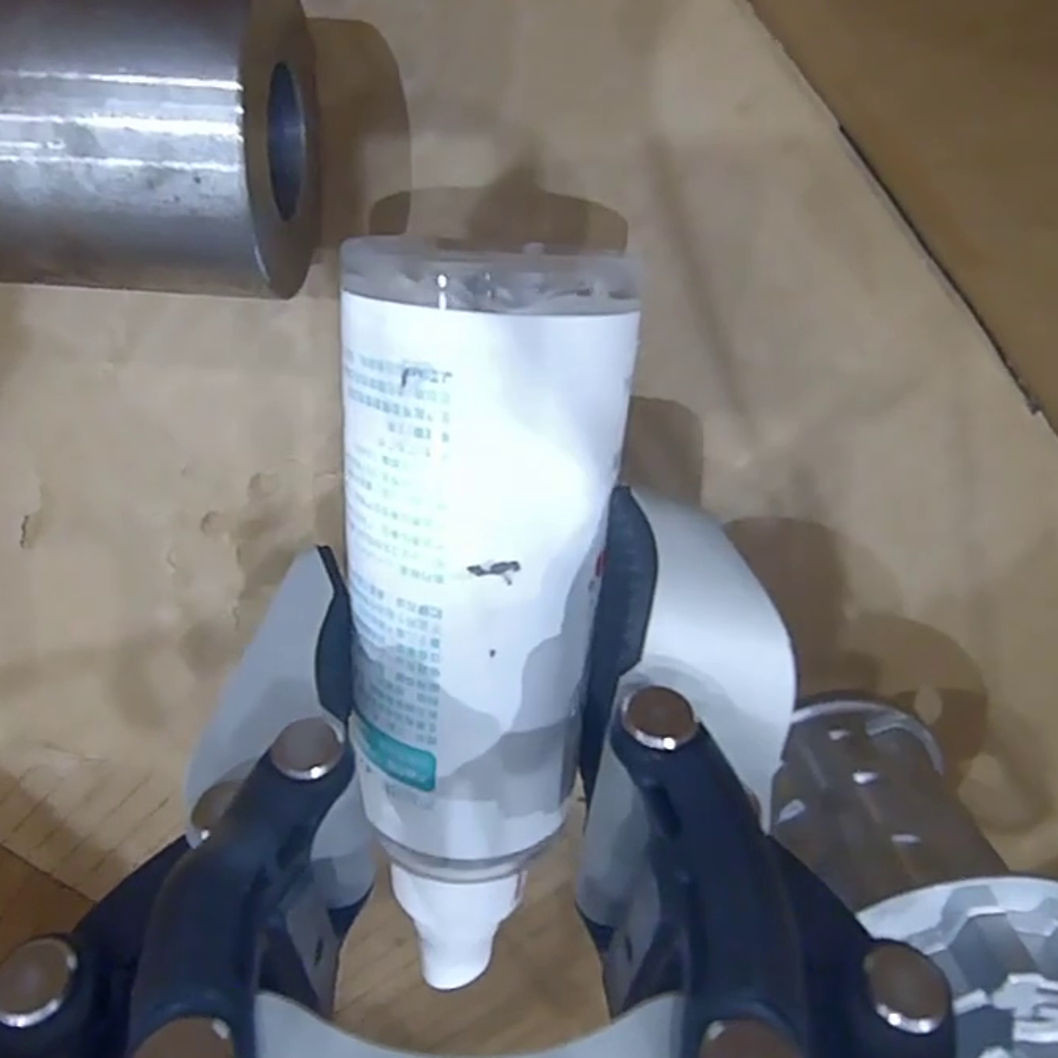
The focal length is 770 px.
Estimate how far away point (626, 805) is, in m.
0.084
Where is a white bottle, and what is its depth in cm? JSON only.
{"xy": [487, 371], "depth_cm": 8.5}
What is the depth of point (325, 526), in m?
0.138
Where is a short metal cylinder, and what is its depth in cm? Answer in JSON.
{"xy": [72, 121], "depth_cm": 8.0}
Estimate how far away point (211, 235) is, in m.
0.087
